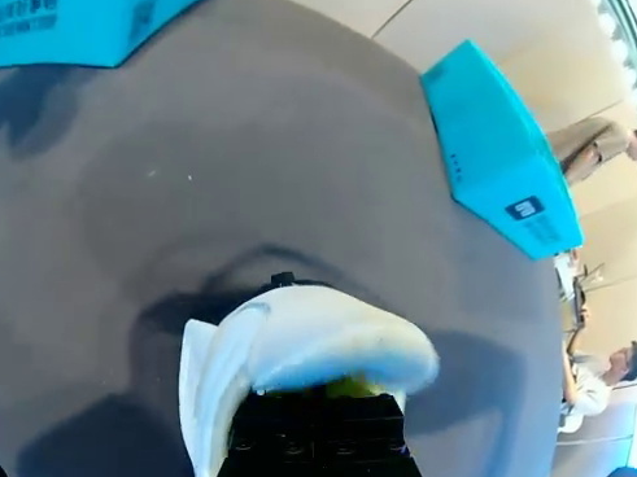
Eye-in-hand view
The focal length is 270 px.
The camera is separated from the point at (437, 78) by 15.7 in.
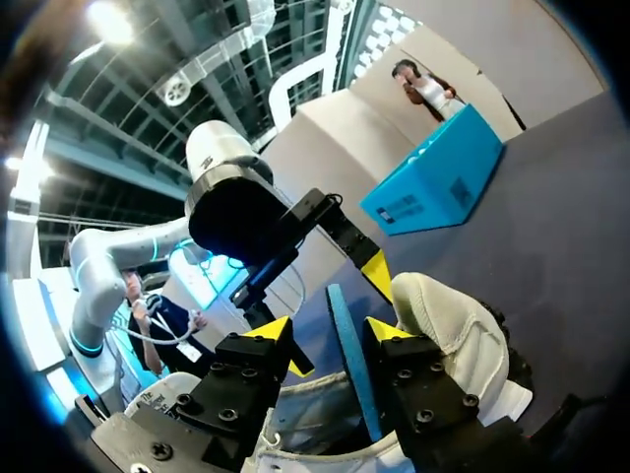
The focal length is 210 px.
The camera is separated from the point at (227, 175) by 4.9 in.
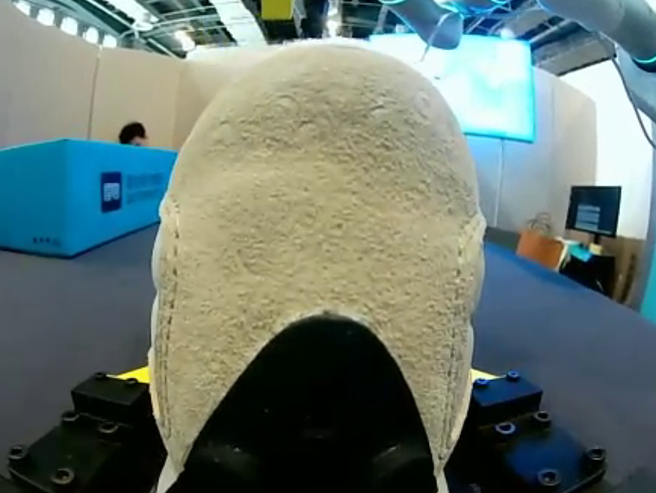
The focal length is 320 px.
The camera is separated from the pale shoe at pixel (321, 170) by 2.7 in.
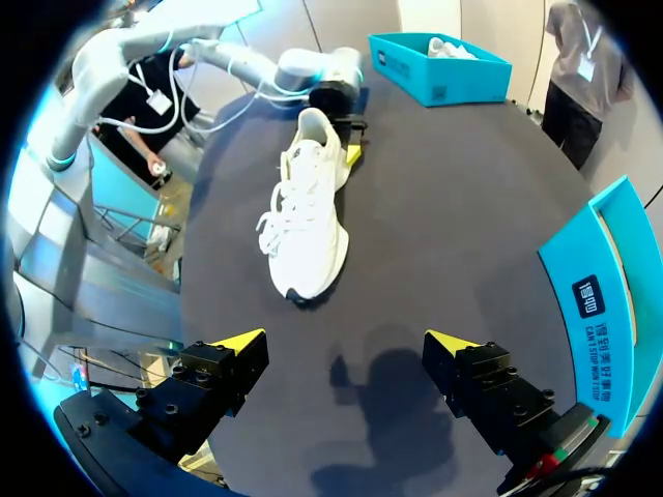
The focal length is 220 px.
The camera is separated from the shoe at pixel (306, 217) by 10.4 in.
